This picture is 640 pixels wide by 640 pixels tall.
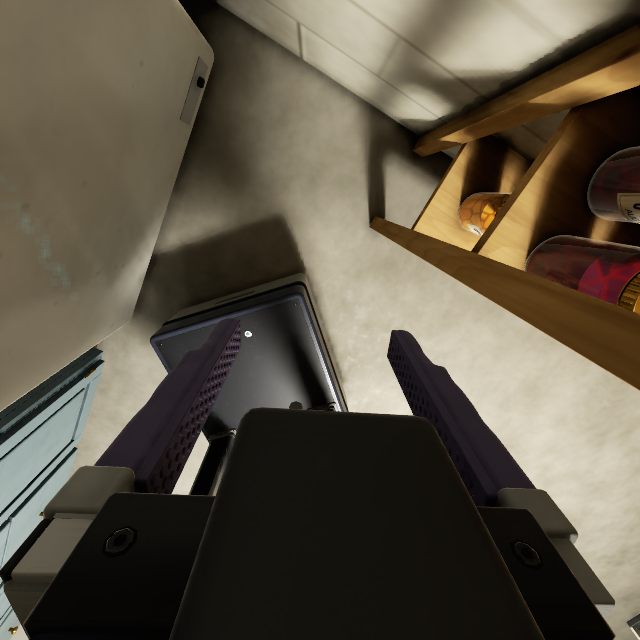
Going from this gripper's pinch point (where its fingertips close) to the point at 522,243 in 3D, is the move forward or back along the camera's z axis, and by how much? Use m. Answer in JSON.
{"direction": "forward", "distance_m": 0.286}

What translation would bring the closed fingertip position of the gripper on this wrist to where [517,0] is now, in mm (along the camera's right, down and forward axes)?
(231, -381, 187)

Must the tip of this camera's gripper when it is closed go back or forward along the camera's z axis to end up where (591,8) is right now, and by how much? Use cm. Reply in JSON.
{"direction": "forward", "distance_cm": 15.2}

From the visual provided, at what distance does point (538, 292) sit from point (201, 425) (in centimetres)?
29.6

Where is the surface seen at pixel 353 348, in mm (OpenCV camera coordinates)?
(133, 113, 1214)

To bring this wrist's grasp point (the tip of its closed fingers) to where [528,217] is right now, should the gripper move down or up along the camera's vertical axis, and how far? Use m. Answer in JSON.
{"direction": "up", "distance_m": 0.157}

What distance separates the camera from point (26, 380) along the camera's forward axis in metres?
0.68

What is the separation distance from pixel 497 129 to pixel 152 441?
0.71 m

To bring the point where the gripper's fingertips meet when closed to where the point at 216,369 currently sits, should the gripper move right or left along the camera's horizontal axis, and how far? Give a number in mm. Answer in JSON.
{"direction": "left", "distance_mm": 38}

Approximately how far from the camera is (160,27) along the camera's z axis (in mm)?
576

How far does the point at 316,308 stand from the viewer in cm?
109.5

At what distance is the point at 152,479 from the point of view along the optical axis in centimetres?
7.3

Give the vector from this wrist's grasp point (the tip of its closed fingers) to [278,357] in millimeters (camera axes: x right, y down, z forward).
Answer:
(-124, 104, 760)

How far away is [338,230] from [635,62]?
782mm

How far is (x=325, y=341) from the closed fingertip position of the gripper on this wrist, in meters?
0.91

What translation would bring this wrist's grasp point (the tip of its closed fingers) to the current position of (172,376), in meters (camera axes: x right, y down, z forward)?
(-0.050, 0.010, -0.060)

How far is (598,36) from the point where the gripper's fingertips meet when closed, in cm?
48.8

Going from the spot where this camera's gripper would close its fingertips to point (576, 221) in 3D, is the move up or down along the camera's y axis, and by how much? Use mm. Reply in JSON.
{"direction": "up", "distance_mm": 153}

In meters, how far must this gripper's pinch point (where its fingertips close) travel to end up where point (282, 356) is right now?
0.77

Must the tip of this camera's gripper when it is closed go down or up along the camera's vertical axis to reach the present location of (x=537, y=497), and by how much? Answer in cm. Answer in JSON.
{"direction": "down", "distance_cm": 3.2}
